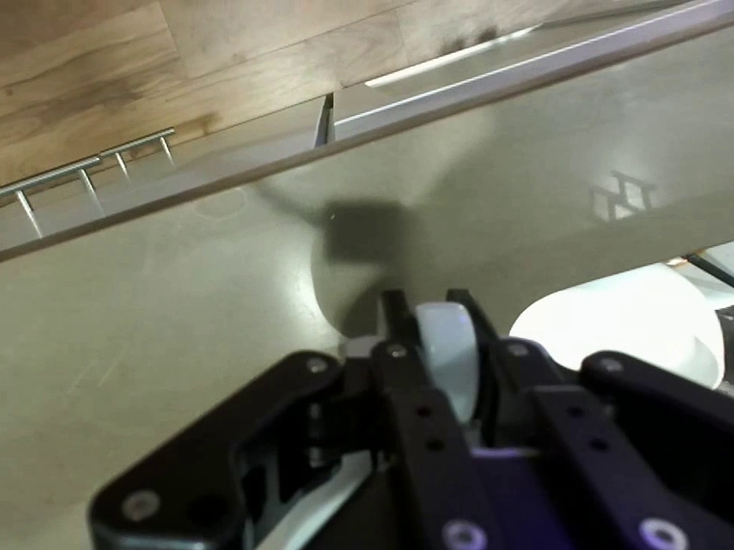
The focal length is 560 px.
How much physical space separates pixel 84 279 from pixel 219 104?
3.012 ft

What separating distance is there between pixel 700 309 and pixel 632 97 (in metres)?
0.17

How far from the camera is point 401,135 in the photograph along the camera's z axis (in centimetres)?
24.3

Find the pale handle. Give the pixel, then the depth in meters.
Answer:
[449, 351], 0.140 meters

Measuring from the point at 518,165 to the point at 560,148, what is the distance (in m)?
0.02

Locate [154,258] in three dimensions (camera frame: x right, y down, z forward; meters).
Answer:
(-0.099, -0.008, 0.255)

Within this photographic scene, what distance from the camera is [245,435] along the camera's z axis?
0.322ft

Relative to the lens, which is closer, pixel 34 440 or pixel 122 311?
pixel 122 311

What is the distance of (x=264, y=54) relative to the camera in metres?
1.07

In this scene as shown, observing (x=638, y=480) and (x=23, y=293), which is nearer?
(x=638, y=480)

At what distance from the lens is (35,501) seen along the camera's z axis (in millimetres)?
299

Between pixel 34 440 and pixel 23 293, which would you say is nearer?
pixel 23 293

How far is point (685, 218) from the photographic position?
0.863 feet

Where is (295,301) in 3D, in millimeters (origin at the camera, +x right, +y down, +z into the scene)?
(-34, 13, 267)

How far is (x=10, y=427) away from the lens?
28.1 centimetres

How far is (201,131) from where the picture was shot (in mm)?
1109

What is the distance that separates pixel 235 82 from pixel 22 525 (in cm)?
93.7

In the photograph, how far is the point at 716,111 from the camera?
248 millimetres
